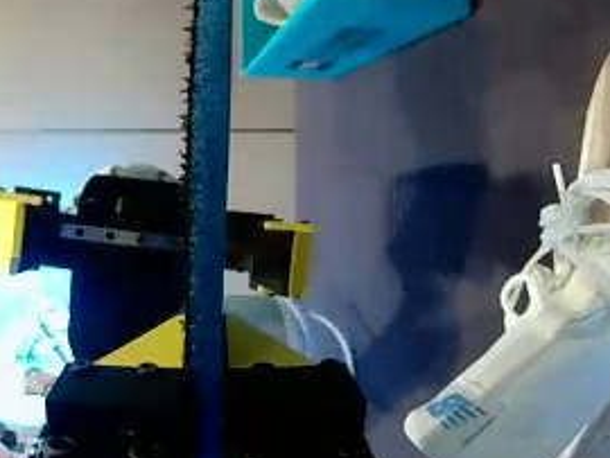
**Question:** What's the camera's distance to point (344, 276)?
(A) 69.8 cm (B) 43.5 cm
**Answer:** A

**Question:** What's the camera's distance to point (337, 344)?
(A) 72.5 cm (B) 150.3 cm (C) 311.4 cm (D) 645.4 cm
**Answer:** A

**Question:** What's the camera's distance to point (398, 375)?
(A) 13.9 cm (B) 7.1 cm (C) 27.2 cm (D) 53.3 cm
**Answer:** D

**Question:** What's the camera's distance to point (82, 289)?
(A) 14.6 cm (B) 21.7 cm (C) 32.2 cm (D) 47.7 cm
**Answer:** B

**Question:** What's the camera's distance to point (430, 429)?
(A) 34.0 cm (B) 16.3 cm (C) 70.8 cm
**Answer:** B

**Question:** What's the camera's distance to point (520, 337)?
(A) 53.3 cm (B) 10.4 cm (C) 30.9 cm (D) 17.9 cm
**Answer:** D

